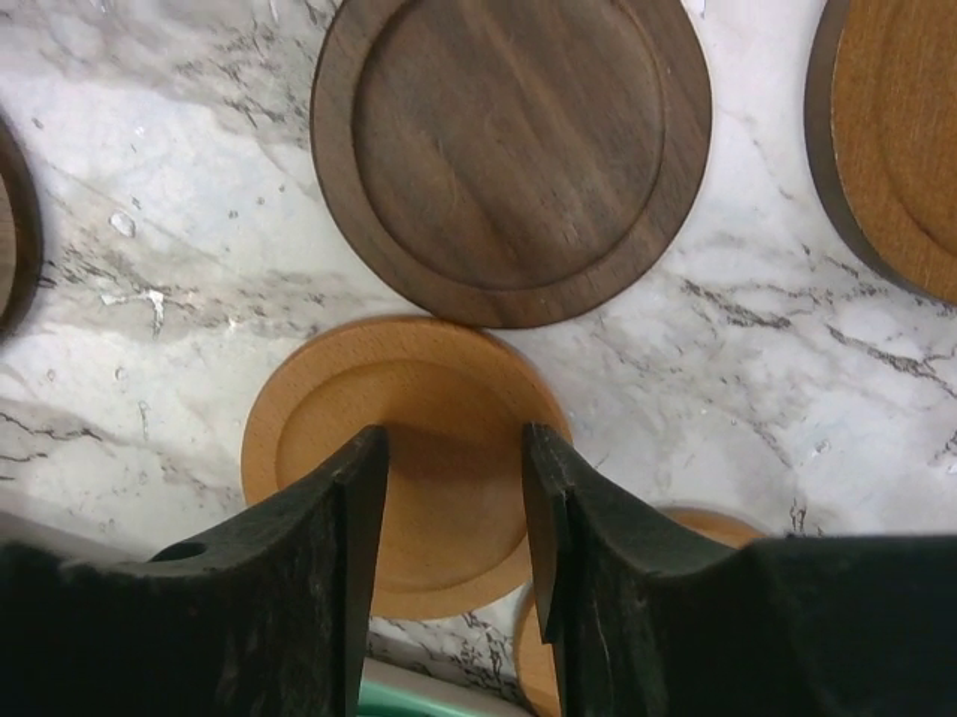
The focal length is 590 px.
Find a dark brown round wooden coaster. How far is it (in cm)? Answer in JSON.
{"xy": [510, 148], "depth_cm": 13.3}
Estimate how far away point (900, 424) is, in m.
0.160
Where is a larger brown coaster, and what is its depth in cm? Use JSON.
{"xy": [882, 97], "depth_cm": 12.7}
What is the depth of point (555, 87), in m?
0.129
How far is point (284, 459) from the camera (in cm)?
15.6
